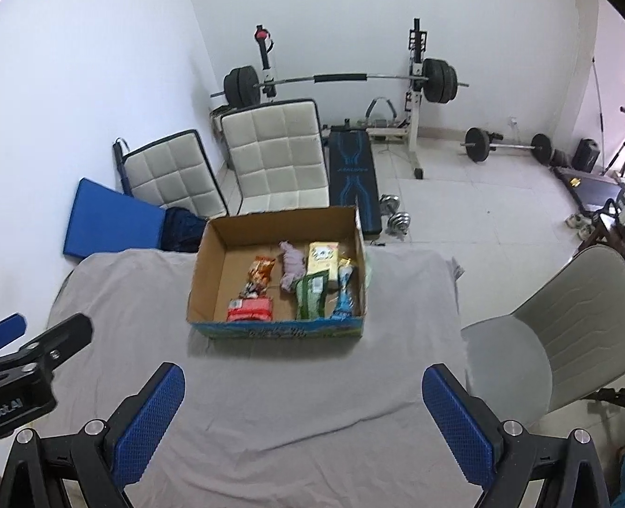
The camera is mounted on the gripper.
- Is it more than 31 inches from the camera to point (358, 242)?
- no
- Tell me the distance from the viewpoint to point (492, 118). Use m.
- 1.815 metres
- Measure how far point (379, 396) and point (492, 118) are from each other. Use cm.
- 236.2 centimetres
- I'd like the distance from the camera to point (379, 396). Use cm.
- 44.1 centimetres
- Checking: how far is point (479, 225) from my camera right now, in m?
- 1.501 metres
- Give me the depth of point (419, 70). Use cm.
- 142.1 centimetres
